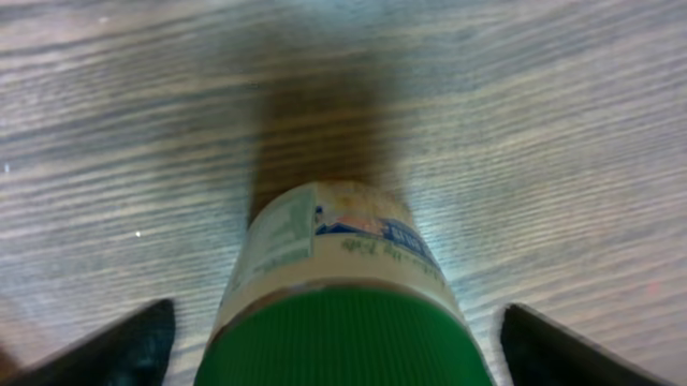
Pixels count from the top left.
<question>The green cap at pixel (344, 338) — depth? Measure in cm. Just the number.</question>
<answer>6.1</answer>
